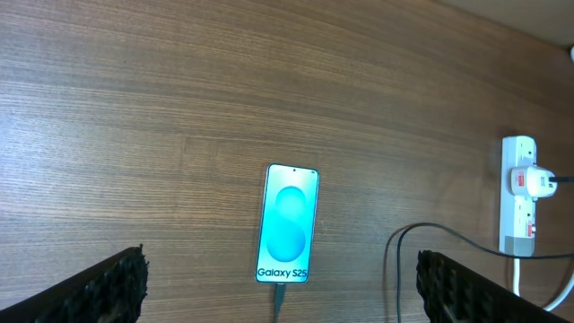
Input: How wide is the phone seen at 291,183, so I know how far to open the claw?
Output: Roughly 2.7 inches
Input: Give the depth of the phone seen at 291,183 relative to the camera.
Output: Roughly 14.6 inches
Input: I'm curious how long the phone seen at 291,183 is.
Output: Roughly 5.7 inches
